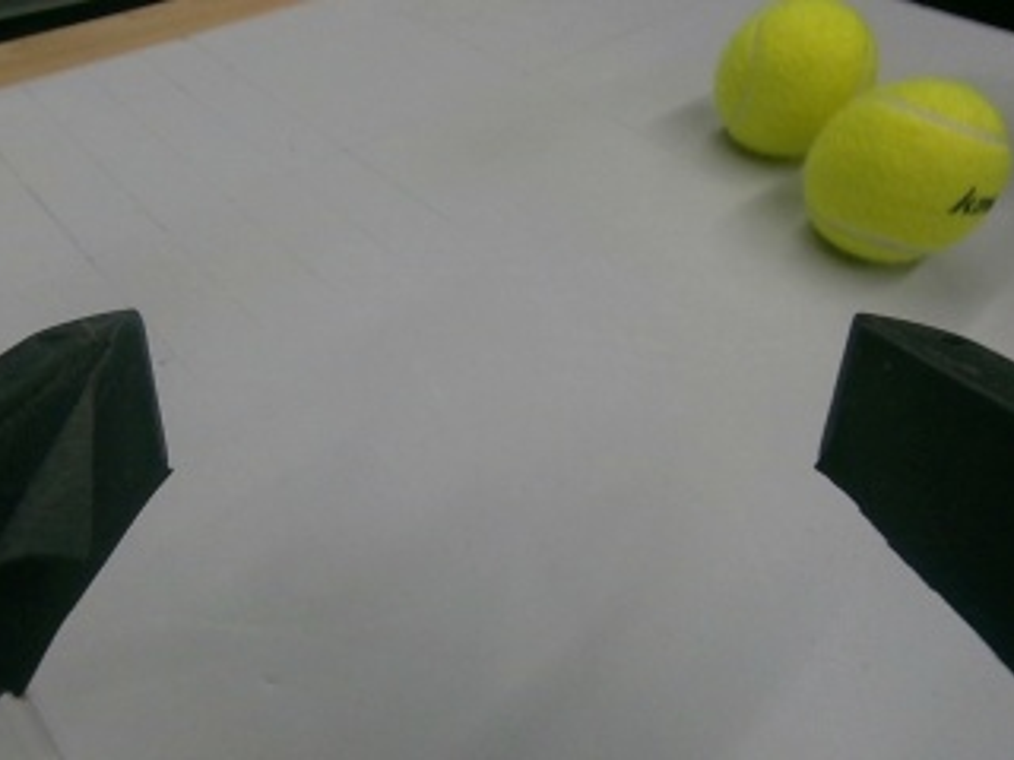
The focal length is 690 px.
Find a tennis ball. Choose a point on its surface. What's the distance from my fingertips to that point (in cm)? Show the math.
Where the fingertips would meet: at (493, 350), depth ≈ 10.8 cm
Tennis ball: at (907, 166), depth ≈ 23.9 cm
Forward = object depth - fingertip depth = 23.9 - 10.8 = 13.1 cm
Right of the fingertips ≈ 15.1 cm
Down from the fingertips ≈ -7.0 cm
Total distance = sqrt(forward^2 + right^2 + down^2) = sqrt(13.1^2 + 15.1^2 + (-7.0)^2) = 21.2 cm
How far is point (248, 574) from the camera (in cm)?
18.3
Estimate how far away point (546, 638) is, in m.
0.176
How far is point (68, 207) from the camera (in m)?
0.281
